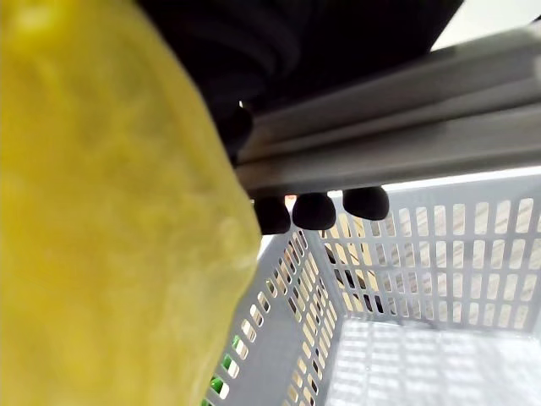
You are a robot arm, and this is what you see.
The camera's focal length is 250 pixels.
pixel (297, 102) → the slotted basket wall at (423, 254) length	0.23 metres
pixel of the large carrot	not found
